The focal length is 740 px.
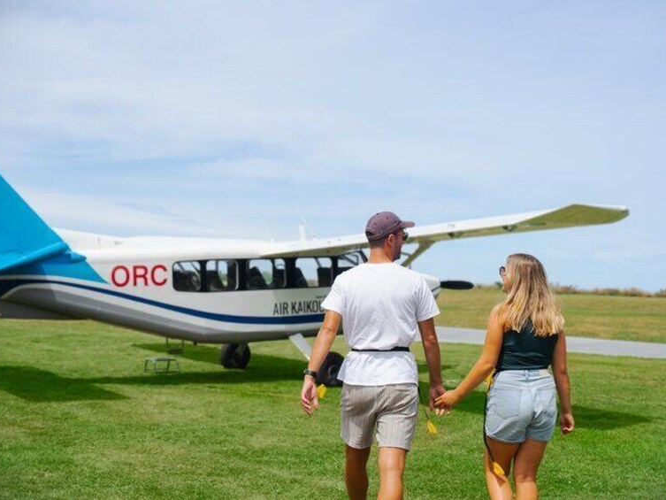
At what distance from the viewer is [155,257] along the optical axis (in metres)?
12.8

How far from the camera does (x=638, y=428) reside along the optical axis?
9.12 meters

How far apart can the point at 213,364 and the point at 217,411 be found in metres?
6.07

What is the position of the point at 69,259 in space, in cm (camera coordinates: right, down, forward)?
(-425, 16, 1196)

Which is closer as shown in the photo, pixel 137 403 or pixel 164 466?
pixel 164 466

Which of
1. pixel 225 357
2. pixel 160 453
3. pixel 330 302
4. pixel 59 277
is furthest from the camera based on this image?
pixel 225 357

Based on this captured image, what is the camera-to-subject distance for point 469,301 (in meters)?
38.9

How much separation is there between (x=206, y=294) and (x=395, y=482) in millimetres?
9138

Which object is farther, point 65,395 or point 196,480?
point 65,395

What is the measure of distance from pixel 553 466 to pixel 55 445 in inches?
196

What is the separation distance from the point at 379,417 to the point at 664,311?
3031cm

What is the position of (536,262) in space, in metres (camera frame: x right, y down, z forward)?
(1.28, 0.08, 4.62)

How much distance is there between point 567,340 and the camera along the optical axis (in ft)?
75.6

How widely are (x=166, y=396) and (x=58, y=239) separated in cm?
317

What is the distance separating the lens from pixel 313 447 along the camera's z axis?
7823mm

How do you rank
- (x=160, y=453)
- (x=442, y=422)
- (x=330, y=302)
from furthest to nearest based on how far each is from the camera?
(x=442, y=422), (x=160, y=453), (x=330, y=302)

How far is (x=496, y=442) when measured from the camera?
14.7 feet

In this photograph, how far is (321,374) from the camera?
1322 cm

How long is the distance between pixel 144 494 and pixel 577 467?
404cm

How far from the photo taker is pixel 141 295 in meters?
12.6

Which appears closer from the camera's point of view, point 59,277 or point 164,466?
point 164,466

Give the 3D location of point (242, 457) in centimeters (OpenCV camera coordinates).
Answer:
(-89, 205, 733)

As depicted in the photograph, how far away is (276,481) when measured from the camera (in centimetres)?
642
